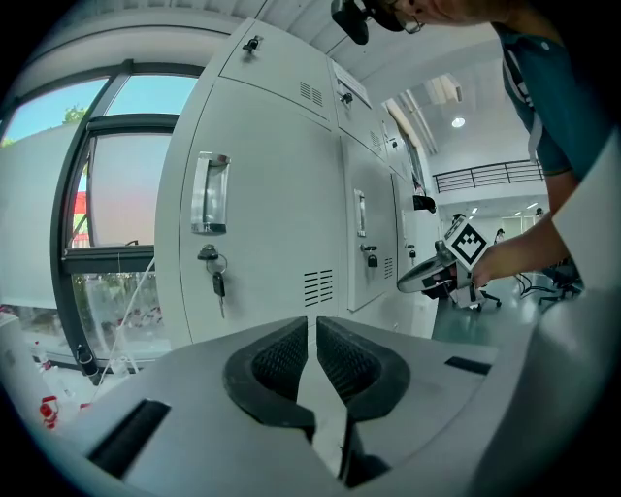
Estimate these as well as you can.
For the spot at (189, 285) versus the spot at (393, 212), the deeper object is the spot at (393, 212).
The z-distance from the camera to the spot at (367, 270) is 0.351 m.
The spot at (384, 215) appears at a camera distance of 0.431 m.
